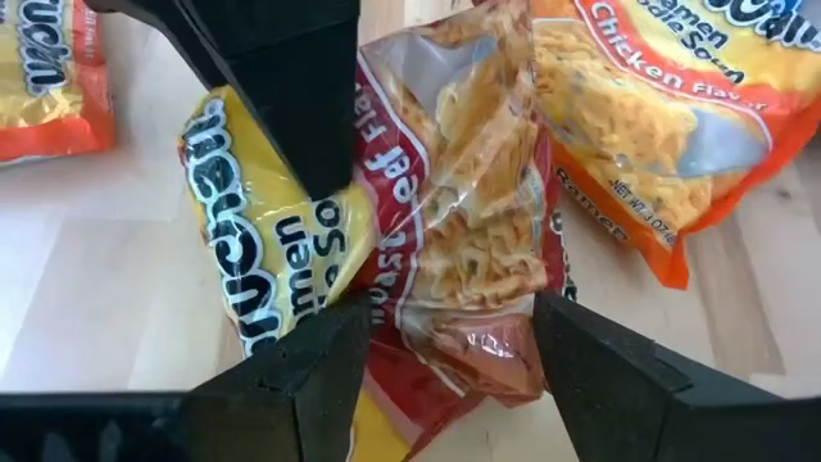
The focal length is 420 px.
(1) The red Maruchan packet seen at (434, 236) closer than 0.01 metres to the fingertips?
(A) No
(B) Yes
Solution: (A) No
